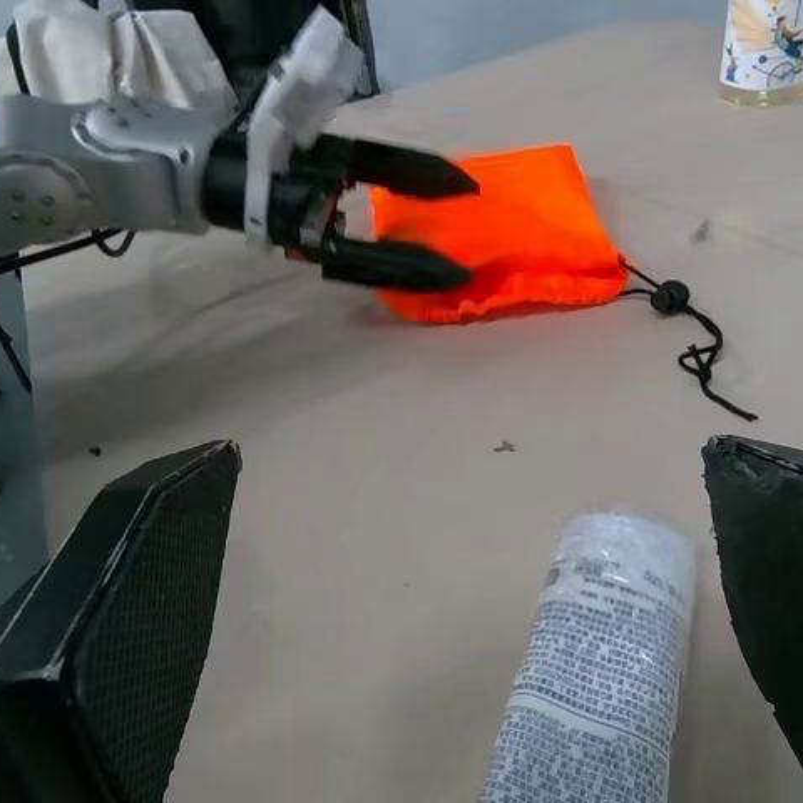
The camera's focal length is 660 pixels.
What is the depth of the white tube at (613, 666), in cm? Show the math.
True size ≈ 3.8 cm
Endpoints: (526, 654), (680, 676)
Apparent size = √((680 - 526)² + (676 - 654)²) = 156 px
Distance = focal length · true size / apparent size = 660 · 3.8 / 156 = 16.1 cm
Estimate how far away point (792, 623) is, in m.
0.075
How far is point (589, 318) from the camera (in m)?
0.329
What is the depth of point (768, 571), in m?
0.080
